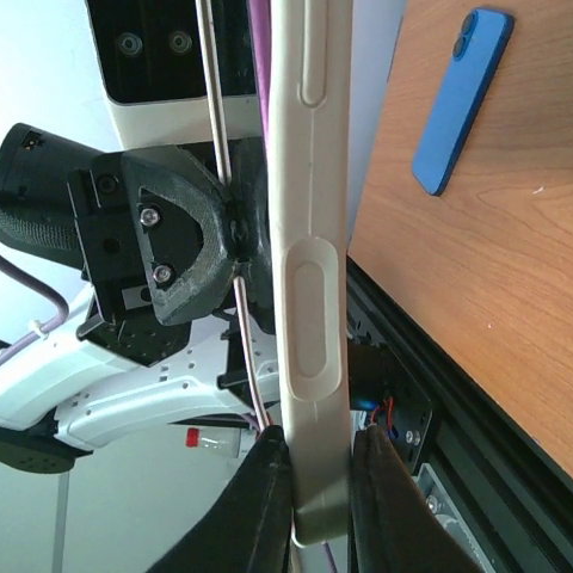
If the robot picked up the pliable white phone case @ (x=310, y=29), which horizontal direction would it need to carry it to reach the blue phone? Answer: right
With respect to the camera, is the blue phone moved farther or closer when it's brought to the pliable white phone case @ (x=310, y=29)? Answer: closer
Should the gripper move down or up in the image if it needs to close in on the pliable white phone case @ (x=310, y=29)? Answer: up
